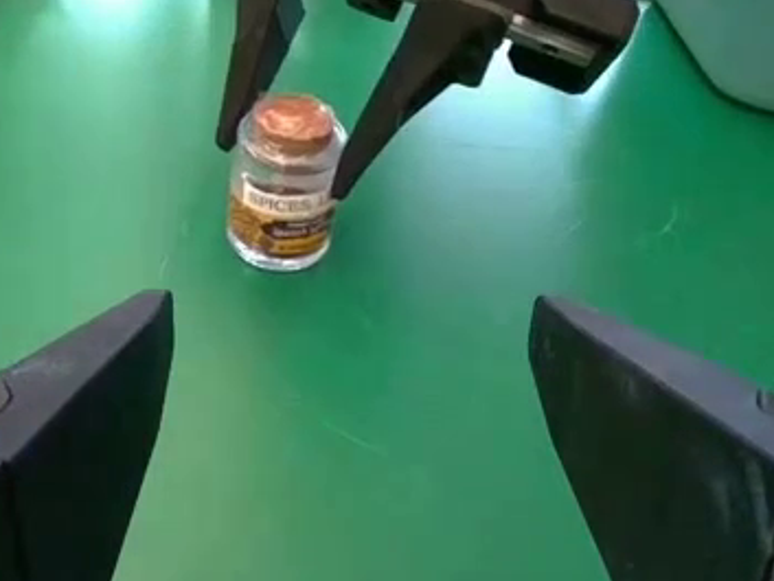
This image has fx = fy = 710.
The true width of the small jar at [290, 128] is 3.4 cm.
The range from the camera to the small jar at [290, 128] is 23.6 cm.
The longest measurement of the small jar at [290, 128] is around 6.4 cm.
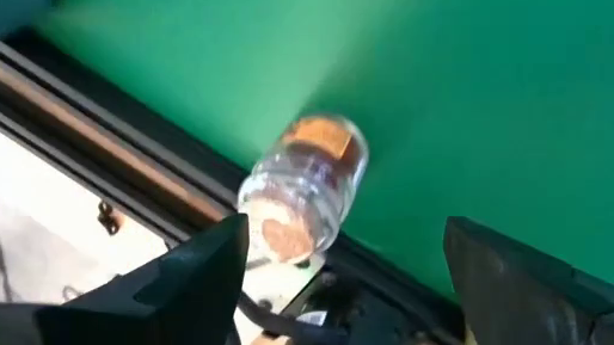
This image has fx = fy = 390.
The range from the camera to the small jar at [296, 192] is 13.2 cm.
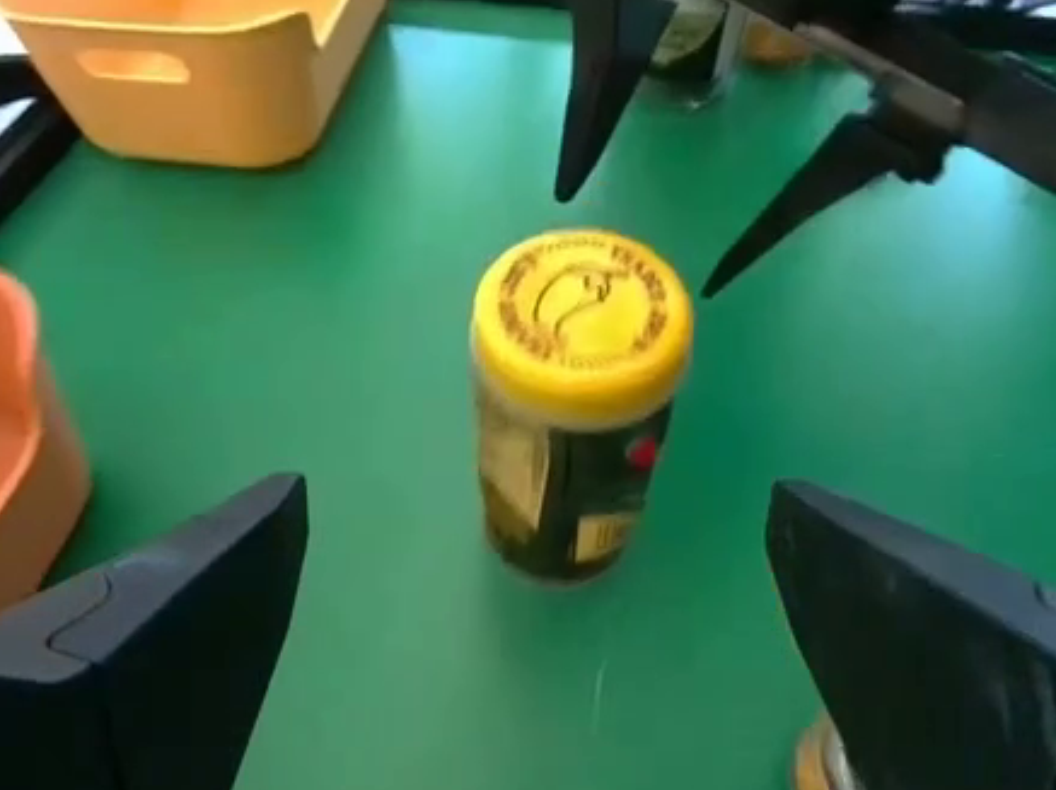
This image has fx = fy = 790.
The range from the camera to the yellow-lidded spice jar at [583, 305] is 18.0 cm.
